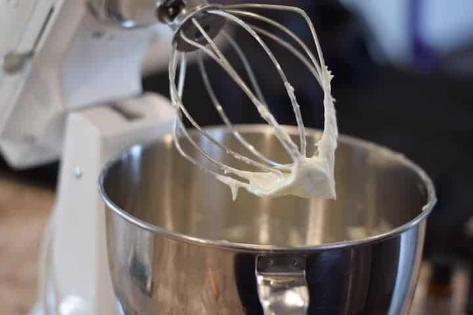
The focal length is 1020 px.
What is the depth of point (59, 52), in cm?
77.9
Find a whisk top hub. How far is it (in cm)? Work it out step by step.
Location: (192, 29)
Opposite edges: (173, 39), (220, 7)
Apparent span = sqrt((220 - 173)^2 + (39 - 7)^2) = 57 px
Actual span: about 3.9 cm
Depth = focal length * actual span / apparent span = 1020 * 3.9 / 57 = 69.8 cm
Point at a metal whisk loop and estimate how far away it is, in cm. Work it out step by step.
Location: (253, 94)
Opposite edges: (219, 9), (283, 180)
Apparent span = sqrt((283 - 219)^2 + (180 - 9)^2) = 183 px
Actual span: about 11.9 cm
Depth = focal length * actual span / apparent span = 1020 * 11.9 / 183 = 66.3 cm
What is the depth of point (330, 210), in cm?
83.0
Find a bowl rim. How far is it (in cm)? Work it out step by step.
Location: (274, 248)
Opposite edges: (104, 201), (435, 195)
Apparent span = sqrt((435 - 104)^2 + (201 - 195)^2) = 331 px
Actual span: about 20.6 cm
Depth = focal length * actual span / apparent span = 1020 * 20.6 / 331 = 63.5 cm
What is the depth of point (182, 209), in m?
0.844
